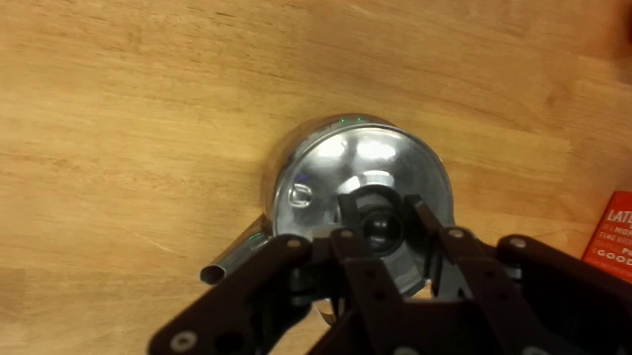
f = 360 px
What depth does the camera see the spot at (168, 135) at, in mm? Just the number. 253
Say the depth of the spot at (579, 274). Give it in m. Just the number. 0.104
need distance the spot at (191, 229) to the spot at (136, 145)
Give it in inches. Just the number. 2.7
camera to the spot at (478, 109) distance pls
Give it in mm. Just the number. 312
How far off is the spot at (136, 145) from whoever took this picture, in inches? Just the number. 9.8
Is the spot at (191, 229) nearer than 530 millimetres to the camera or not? yes
